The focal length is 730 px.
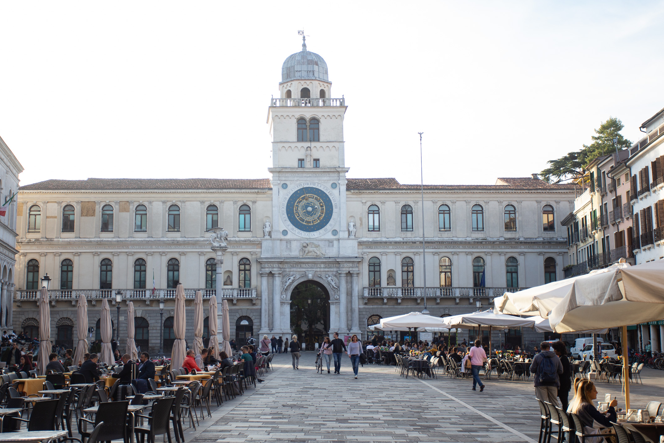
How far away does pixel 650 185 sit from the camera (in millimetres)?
37947

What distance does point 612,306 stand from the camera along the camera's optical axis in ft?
40.1

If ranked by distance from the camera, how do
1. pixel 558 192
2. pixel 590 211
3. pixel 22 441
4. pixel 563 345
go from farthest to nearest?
pixel 558 192 → pixel 590 211 → pixel 563 345 → pixel 22 441

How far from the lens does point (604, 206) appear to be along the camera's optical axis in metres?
46.8

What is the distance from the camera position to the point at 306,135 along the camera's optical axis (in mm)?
56991

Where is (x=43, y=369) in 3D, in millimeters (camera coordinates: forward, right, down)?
(24960, -9908, 5089)

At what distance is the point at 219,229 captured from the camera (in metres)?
38.6

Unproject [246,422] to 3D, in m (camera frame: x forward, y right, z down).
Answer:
(15.12, -1.77, 4.17)

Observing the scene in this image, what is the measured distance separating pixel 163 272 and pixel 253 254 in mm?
6986

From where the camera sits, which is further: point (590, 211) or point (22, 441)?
point (590, 211)

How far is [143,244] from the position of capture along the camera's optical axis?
55932mm

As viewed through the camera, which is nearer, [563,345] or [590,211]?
[563,345]

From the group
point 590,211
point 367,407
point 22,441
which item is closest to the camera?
point 22,441

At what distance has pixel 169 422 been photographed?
1125 cm

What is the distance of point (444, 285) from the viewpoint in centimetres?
5702

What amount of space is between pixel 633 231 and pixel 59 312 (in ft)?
131

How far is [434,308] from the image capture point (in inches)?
2223

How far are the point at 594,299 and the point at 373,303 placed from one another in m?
46.2

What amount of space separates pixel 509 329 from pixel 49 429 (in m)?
46.9

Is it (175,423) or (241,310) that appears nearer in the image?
(175,423)

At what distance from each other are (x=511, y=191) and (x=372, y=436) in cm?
4769

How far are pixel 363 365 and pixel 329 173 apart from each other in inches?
804

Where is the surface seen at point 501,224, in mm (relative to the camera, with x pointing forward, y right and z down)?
(58413, 13528, 233)
